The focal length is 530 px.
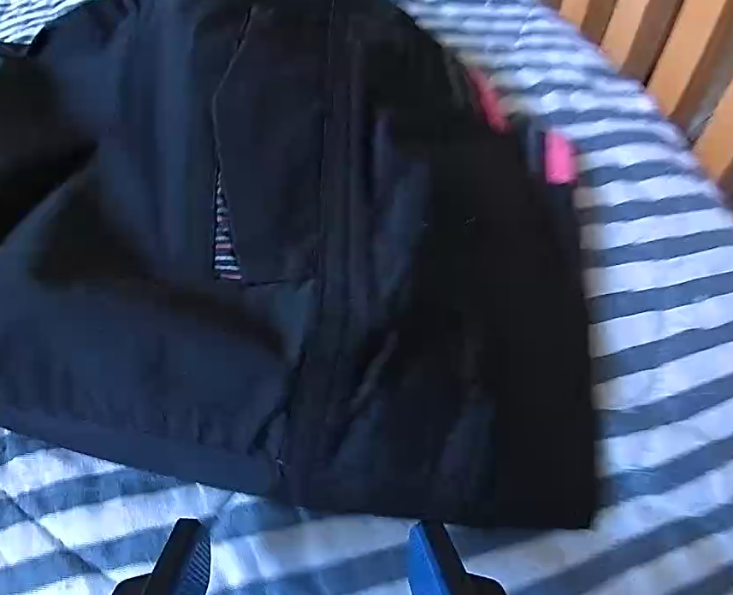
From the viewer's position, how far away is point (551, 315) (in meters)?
0.175

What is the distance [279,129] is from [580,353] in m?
0.128

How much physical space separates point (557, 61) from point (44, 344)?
31.8 centimetres

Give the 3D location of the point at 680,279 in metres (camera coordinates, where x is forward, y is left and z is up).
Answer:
(0.210, -0.141, 0.014)

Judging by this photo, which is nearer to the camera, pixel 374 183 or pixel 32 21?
pixel 374 183

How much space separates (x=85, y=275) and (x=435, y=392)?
11.1 centimetres

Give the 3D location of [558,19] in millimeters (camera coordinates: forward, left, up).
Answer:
(337, -144, 211)

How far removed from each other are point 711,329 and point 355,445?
0.168 meters

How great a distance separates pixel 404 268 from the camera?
0.157 metres

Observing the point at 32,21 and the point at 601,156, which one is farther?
the point at 32,21

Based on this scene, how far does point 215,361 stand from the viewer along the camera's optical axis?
0.139 m

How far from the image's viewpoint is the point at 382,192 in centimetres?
17.1

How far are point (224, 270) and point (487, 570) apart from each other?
11.8 centimetres

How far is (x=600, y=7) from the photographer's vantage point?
12.90 inches

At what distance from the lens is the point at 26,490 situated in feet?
0.452

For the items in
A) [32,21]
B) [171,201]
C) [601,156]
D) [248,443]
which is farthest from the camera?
[32,21]

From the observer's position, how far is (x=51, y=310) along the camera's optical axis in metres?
0.140

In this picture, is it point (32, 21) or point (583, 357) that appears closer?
point (583, 357)

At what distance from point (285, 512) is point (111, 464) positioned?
0.190ft

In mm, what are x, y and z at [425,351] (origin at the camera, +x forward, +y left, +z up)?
(149, -17, -15)

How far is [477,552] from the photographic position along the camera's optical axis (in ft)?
0.460

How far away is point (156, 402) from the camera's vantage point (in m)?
0.136

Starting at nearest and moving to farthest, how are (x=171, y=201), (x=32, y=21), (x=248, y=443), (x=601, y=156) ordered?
1. (x=248, y=443)
2. (x=171, y=201)
3. (x=601, y=156)
4. (x=32, y=21)
